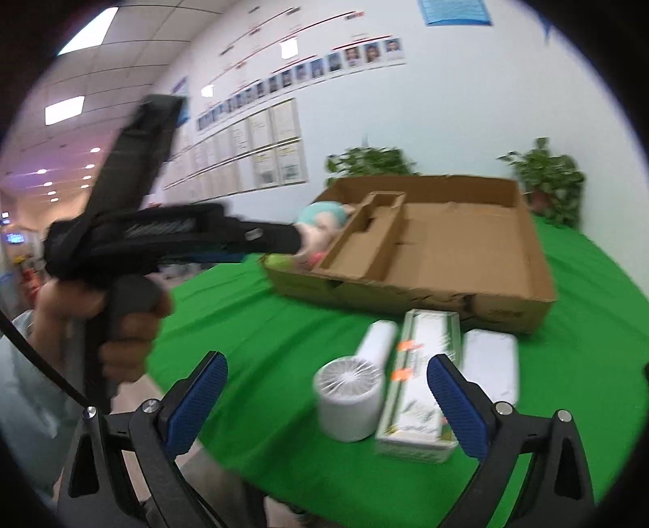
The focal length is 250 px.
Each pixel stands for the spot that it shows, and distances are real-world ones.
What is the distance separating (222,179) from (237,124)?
2.169ft

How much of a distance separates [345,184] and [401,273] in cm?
37.2

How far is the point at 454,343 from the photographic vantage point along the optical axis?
9.95 inches

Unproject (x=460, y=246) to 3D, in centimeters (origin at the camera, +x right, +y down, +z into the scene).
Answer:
(27.1, -7.1, 44.4)

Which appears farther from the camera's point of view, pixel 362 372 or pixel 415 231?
pixel 415 231

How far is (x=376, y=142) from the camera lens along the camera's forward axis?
145.7 cm

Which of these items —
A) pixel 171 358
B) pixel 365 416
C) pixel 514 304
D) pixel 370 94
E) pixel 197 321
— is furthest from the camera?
pixel 370 94

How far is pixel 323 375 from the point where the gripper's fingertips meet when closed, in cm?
9.0

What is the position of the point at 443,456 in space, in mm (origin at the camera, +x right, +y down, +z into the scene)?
(101, 148, 157)

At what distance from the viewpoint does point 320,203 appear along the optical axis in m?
0.521

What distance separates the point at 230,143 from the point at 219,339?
2.464m

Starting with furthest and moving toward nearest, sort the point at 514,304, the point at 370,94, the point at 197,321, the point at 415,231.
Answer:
the point at 370,94 → the point at 415,231 → the point at 197,321 → the point at 514,304

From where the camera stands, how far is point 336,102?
1451 mm

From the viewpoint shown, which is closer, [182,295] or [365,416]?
[365,416]

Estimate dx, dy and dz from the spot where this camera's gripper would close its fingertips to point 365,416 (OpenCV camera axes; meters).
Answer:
(0.035, 0.080, 0.065)

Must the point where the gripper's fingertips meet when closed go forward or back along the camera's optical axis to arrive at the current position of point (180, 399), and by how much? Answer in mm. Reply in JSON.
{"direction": "back", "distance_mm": 58}

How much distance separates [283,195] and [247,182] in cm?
49.2

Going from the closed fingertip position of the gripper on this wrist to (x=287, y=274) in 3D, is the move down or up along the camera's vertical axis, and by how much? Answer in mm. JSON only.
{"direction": "up", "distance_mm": 49}

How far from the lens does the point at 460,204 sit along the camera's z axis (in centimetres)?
55.9

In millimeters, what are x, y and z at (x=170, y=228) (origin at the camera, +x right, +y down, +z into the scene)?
(-80, -28, 112)

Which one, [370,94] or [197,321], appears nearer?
[197,321]

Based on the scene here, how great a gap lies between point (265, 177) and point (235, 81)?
113.9 centimetres

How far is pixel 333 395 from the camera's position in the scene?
190 millimetres

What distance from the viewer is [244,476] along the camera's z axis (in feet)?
0.591

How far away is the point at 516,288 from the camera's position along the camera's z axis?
0.324 meters

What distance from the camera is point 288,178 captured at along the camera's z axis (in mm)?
1967

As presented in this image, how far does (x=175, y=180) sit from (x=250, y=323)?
11.955 ft
